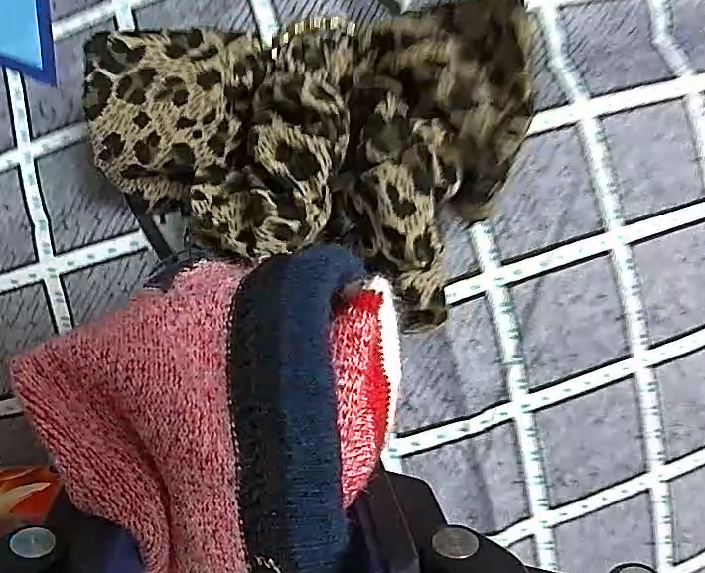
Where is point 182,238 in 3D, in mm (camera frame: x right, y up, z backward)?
(-57, 16, -199)

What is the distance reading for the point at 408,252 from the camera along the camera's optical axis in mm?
190

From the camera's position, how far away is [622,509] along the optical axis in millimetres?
206

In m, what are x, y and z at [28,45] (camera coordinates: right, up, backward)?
(-0.121, 0.094, -0.197)

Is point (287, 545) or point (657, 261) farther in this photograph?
point (657, 261)

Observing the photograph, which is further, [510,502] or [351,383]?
[510,502]

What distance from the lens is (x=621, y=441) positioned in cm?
20.6

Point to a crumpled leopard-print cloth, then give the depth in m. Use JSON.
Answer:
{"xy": [309, 132], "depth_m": 0.182}

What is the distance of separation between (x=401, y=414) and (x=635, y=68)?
0.502 feet

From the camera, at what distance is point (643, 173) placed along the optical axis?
204mm

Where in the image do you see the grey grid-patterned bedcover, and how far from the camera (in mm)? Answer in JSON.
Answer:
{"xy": [686, 226], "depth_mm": 205}

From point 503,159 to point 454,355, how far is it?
0.067m

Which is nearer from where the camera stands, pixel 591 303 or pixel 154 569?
pixel 154 569

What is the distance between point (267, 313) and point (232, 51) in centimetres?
13.0

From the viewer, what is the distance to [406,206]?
18.6cm

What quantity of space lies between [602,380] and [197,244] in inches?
5.88

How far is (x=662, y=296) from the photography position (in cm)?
20.6

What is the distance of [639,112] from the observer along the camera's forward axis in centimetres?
20.3

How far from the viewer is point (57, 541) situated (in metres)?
0.077
